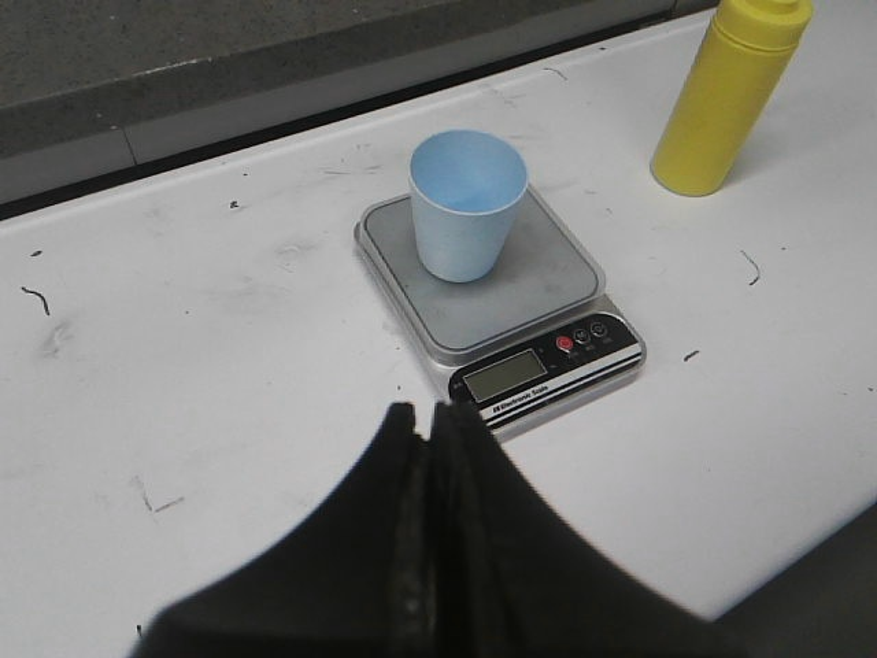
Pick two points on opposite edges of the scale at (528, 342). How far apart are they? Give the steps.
Actual size ≈ 14.3 cm
Opposite edges: (414, 342), (581, 248)
Apparent size = sqrt((581 - 414)^2 + (342 - 248)^2) = 192 px
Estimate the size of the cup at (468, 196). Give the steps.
Actual size ≈ 9.8 cm
Opposite edges: (468, 130), (468, 280)
Apparent size = 280 - 130 = 150 px
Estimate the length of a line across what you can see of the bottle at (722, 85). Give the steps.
Actual size ≈ 6.2 cm
Opposite edges: (691, 70), (763, 106)
Apparent size = sqrt((763 - 691)^2 + (106 - 70)^2) = 80 px
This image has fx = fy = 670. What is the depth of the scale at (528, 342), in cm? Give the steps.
Depth = focal length * actual size / apparent size = 670 * 14.3 / 192 = 49.9 cm
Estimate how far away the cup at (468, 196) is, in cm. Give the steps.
Depth = focal length * actual size / apparent size = 670 * 9.8 / 150 = 43.8 cm
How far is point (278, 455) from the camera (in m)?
0.42
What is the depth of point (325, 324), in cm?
48.2
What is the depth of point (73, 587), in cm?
36.8
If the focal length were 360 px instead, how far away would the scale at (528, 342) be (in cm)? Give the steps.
Depth = focal length * actual size / apparent size = 360 * 14.3 / 192 = 26.8 cm
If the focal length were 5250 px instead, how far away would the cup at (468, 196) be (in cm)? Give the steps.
Depth = focal length * actual size / apparent size = 5250 * 9.8 / 150 = 343.0 cm
